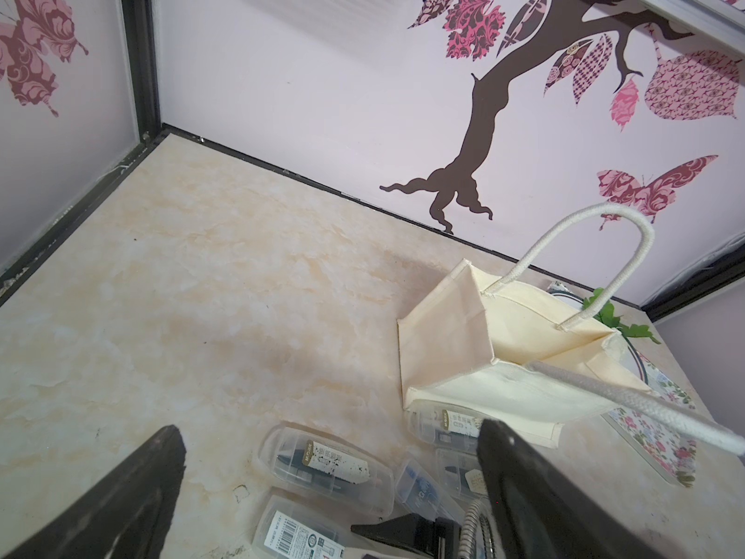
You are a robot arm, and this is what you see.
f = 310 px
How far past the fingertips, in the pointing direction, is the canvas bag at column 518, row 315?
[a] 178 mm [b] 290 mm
[b]

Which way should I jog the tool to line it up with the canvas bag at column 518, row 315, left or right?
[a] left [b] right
[b]

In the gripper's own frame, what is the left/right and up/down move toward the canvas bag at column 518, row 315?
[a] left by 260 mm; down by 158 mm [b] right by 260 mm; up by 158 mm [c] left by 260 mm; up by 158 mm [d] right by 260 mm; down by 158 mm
[d]

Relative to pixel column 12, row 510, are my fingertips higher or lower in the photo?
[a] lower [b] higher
[b]

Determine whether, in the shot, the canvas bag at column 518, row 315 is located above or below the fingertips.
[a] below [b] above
[b]

